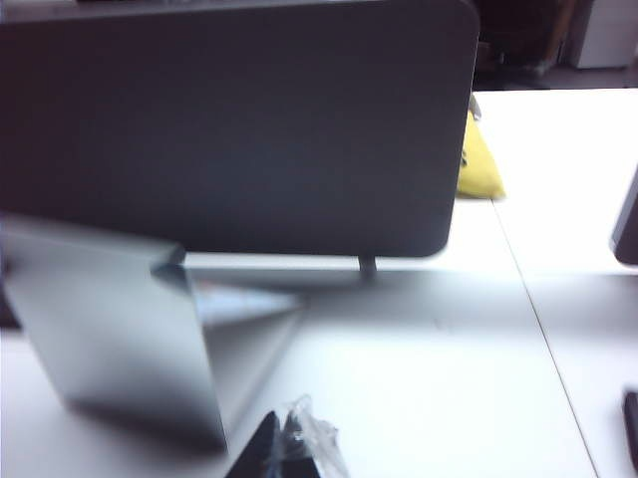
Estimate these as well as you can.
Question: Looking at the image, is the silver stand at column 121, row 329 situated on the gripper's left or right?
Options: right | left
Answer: left

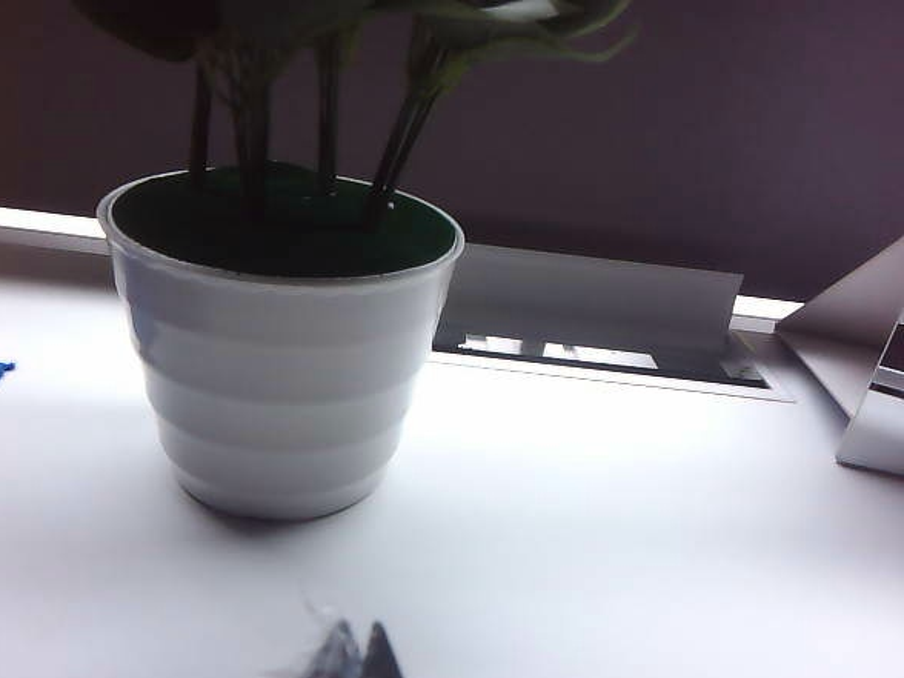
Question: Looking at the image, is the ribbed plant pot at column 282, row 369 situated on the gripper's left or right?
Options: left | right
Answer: left

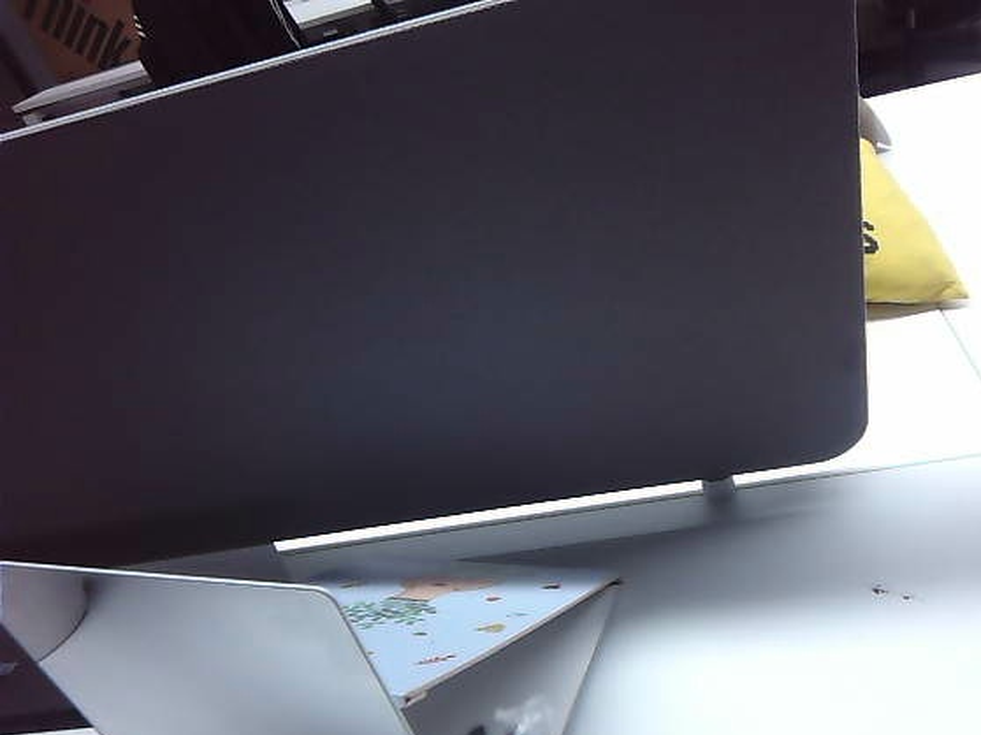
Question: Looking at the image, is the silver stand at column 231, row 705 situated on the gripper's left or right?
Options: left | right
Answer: left

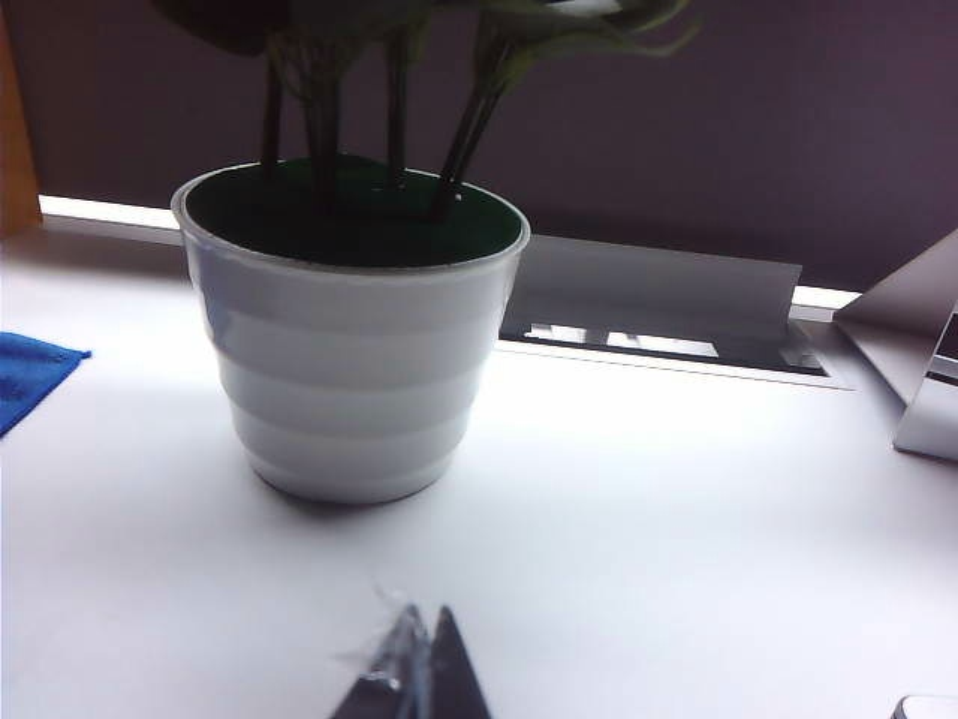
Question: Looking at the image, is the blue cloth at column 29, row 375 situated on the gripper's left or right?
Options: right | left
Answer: left

